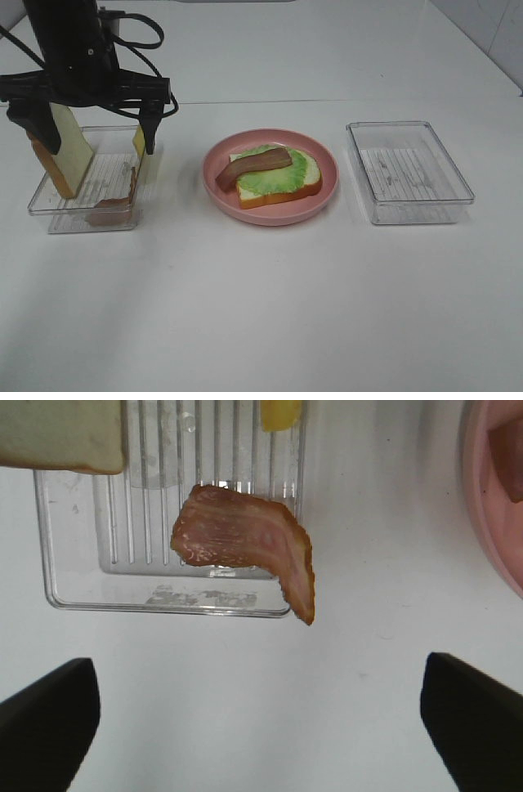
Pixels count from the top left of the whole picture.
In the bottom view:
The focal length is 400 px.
tool tip to the bacon strip at [246, 543], in tool frame
No need to be exact. Don't use digits.
Answer:
one centimetre left; one centimetre up; fourteen centimetres forward
